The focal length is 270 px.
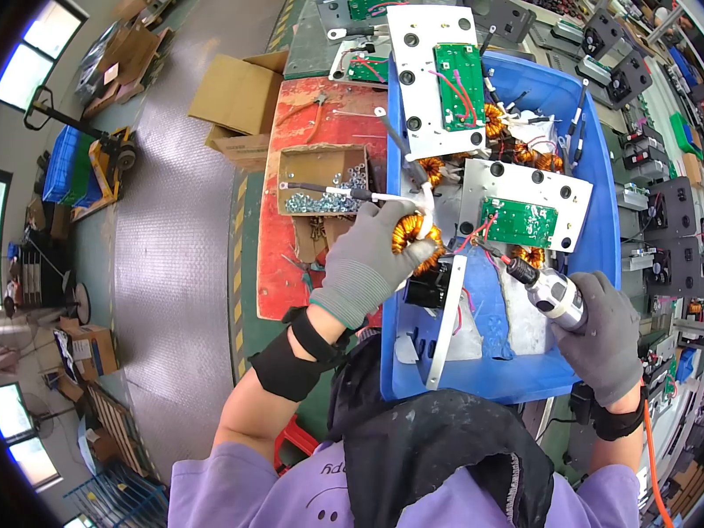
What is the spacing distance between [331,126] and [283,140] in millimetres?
120

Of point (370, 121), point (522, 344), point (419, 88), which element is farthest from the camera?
point (370, 121)

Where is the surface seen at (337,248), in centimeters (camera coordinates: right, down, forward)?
(-1.5, -1.7, 28.6)

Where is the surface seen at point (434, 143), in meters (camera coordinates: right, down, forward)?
(0.140, -0.208, 0.414)

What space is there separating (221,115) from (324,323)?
905 millimetres

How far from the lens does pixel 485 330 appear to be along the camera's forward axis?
51.5 centimetres

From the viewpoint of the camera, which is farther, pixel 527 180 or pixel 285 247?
pixel 285 247

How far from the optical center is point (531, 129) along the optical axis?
415 millimetres

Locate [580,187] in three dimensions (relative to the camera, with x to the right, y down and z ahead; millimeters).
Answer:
(422, -141, 353)

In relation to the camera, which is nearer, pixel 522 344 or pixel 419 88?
pixel 419 88

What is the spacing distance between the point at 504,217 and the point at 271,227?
0.479 metres

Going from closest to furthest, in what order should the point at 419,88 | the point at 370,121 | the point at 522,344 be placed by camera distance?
the point at 419,88, the point at 522,344, the point at 370,121

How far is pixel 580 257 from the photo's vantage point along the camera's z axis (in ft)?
1.331

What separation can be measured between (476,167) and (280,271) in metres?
0.447

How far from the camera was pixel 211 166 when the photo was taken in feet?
4.742

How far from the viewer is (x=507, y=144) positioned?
1.472 feet

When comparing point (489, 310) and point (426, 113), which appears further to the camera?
point (489, 310)

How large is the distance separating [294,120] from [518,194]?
52.4cm

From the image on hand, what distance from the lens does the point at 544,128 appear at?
0.419 m

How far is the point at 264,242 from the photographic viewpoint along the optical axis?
22.80 inches

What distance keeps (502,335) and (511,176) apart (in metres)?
0.333

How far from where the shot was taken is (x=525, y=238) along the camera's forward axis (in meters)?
0.427

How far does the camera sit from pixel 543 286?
19.2cm
